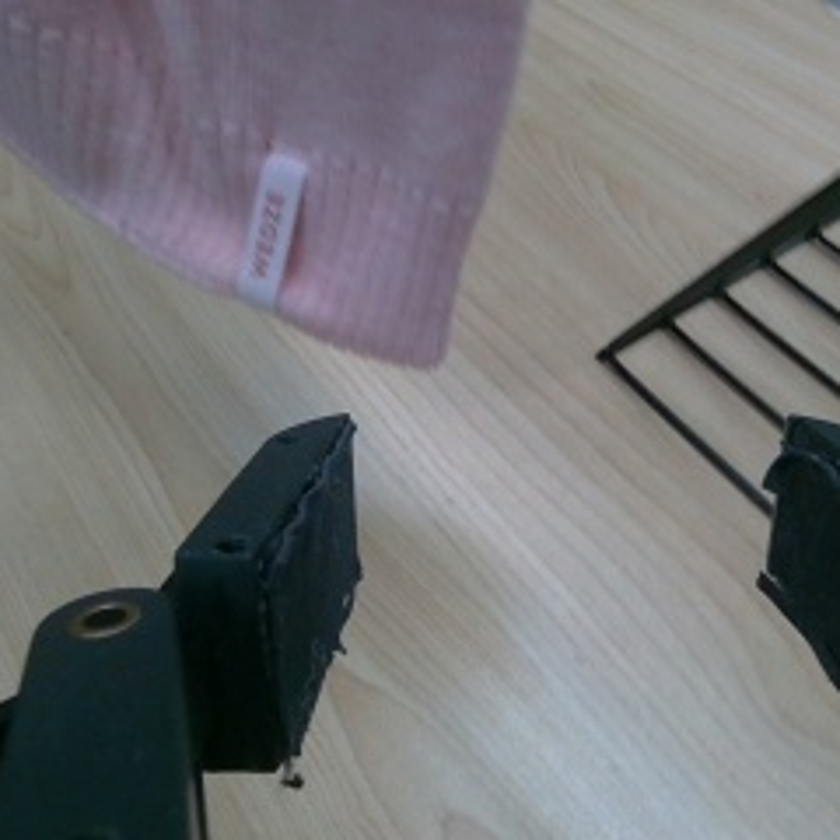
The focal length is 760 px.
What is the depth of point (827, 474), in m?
0.088
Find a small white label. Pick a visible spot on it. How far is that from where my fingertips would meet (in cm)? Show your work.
Where the fingertips would meet: pixel (558, 477), depth ≈ 11.2 cm
Small white label: pixel (281, 176), depth ≈ 15.9 cm
Ahead = object depth - fingertip depth = 15.9 - 11.2 = 4.7 cm
Right of the fingertips ≈ -5.4 cm
Down from the fingertips ≈ -6.0 cm
Total distance = √(ahead² + right² + down²) = √(4.7² + (-5.4)² + (-6.0)²) = 9.3 cm
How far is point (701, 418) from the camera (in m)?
0.290
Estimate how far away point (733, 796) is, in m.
0.214
